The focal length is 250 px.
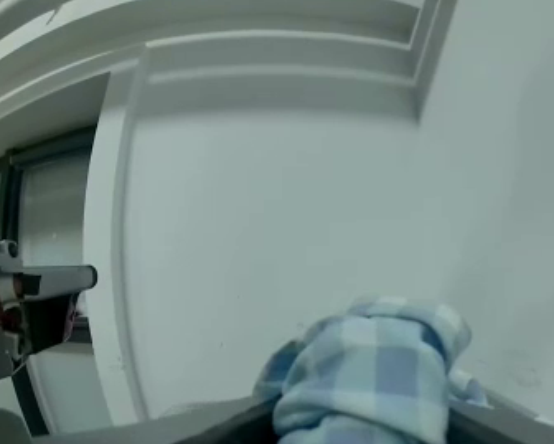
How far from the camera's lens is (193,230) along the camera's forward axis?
77.5 centimetres

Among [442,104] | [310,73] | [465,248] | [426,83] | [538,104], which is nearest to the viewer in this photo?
[538,104]

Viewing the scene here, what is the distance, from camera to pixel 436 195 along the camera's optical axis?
2.091 feet

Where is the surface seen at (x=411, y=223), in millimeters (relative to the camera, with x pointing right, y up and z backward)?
(421, 7, -716)

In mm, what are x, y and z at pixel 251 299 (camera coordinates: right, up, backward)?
(-81, -222, -722)

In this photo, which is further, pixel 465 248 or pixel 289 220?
pixel 289 220

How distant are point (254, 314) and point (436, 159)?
71.3 cm

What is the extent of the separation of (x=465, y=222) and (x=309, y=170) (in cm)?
47.5

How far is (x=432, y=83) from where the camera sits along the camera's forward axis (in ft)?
2.183

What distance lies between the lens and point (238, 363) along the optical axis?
69.3 centimetres

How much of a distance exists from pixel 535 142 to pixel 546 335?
1.139ft

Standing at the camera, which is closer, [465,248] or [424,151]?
[465,248]

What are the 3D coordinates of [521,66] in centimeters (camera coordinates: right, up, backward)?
(42.9, 33.8, -30.6)

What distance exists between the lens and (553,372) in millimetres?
183

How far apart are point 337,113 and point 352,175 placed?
22.6 cm

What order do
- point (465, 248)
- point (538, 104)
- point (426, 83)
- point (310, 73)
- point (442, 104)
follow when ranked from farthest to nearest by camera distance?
point (310, 73), point (426, 83), point (442, 104), point (465, 248), point (538, 104)

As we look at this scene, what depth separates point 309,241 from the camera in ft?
2.413

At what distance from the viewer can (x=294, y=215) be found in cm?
75.4

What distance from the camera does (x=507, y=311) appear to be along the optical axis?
0.318 meters

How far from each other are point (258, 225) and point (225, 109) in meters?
0.402

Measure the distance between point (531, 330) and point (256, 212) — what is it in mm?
739

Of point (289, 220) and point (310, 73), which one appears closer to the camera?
point (289, 220)

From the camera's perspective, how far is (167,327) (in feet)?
2.412
